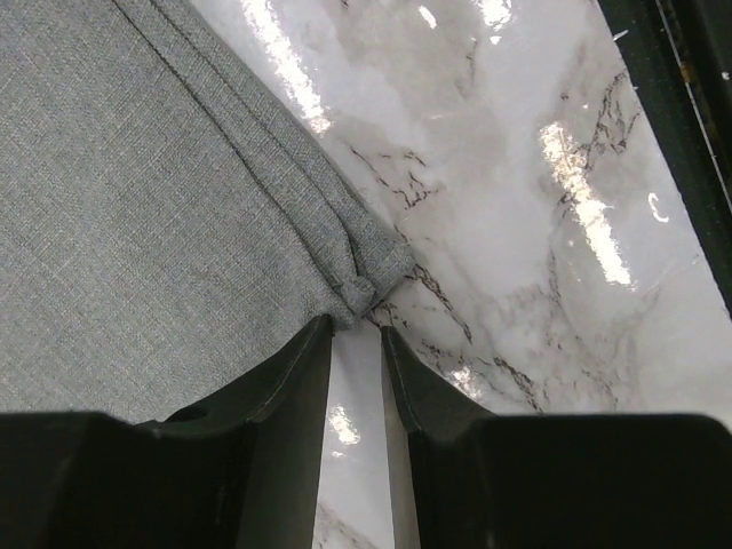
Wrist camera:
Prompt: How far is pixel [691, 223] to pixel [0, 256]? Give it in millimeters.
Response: Somewhere around 238 millimeters.

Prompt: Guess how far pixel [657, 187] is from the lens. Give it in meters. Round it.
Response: Estimated at 0.13 meters.

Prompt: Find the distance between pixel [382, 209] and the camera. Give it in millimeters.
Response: Around 146 millimeters.

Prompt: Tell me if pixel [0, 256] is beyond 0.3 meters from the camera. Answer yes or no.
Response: No.

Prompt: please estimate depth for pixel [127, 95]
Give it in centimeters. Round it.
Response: Somewhere near 14 centimeters.

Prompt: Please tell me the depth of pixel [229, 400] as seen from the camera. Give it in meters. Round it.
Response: About 0.08 meters.

